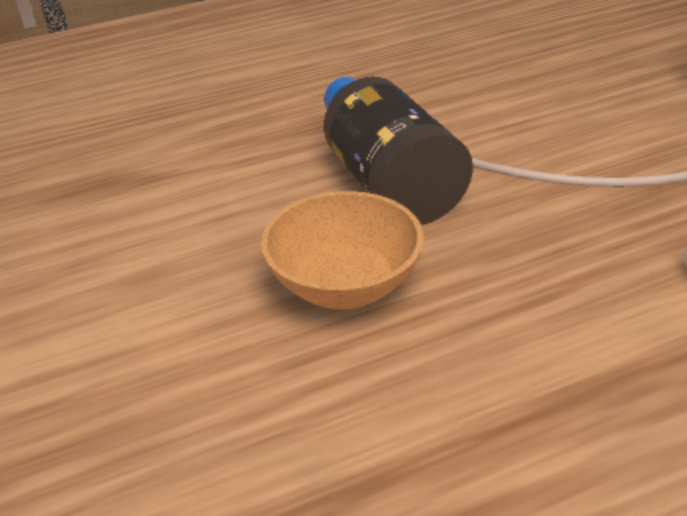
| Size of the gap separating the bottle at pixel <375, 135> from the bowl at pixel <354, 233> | 4 millimetres |
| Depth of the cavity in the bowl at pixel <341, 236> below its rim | 25 millimetres |
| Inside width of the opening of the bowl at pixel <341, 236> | 79 millimetres |
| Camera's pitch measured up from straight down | 51 degrees |
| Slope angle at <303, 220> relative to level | 65 degrees |
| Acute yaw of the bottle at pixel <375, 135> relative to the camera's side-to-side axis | 68 degrees |
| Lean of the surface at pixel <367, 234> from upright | 38 degrees |
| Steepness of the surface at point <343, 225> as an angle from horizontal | 56 degrees |
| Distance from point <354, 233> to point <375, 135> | 60 millimetres |
